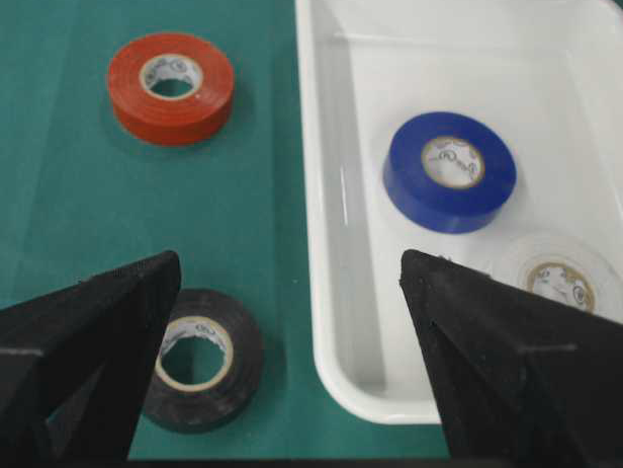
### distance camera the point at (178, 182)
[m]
Around 0.362 m.

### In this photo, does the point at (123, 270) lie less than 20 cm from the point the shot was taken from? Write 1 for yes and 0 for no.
1

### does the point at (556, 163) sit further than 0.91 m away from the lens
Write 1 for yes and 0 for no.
0

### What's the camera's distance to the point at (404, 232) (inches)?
About 14.4 in.

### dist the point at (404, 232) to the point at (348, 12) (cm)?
I get 15.5 cm.

